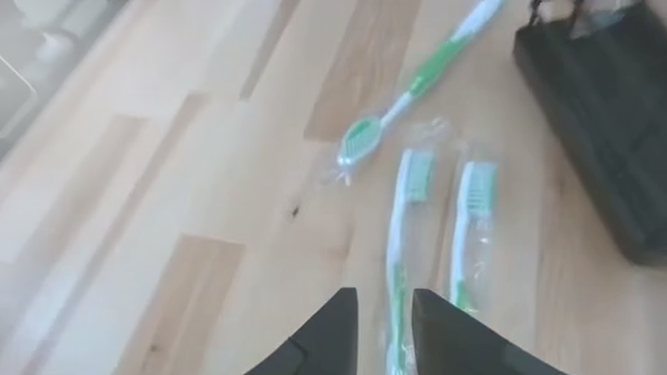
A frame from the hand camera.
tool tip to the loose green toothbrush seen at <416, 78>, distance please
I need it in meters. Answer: 0.187 metres.
